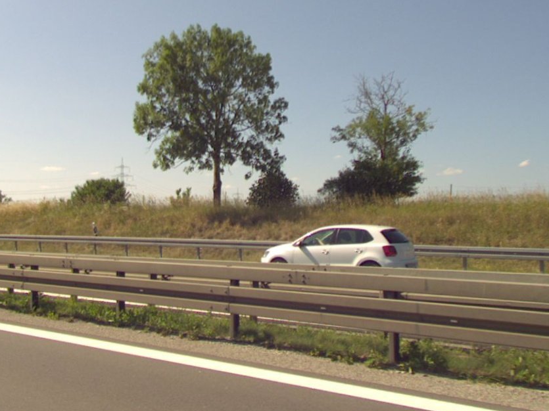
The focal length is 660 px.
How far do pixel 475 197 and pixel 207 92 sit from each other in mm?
12524

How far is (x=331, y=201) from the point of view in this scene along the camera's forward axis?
32.1m

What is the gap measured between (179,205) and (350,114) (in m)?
11.1

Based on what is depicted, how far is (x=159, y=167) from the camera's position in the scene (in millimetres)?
31083

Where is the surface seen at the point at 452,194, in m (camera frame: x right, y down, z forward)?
(7.57, -0.44, 30.07)

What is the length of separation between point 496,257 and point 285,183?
20.2 m

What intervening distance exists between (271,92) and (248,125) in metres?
4.60

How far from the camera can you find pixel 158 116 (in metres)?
30.8

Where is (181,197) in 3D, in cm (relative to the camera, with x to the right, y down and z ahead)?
(-544, -47, 3745)

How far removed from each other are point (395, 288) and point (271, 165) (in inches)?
969

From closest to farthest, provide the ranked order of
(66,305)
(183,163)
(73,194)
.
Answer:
(66,305), (183,163), (73,194)

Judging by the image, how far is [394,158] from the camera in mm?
31382

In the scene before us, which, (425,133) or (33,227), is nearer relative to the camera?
(425,133)

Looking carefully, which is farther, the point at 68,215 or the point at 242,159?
the point at 68,215

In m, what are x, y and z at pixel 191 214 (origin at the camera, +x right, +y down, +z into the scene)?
(-4.39, 0.45, 34.33)

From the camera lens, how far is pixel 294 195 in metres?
34.5

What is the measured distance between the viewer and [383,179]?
3062 cm

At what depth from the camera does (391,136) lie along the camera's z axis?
99.6 ft

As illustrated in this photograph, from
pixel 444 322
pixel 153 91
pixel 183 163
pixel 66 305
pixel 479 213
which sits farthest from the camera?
pixel 183 163

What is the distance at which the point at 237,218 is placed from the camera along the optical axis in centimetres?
3030

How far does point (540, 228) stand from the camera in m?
22.8

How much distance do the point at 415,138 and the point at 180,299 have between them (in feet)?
78.9
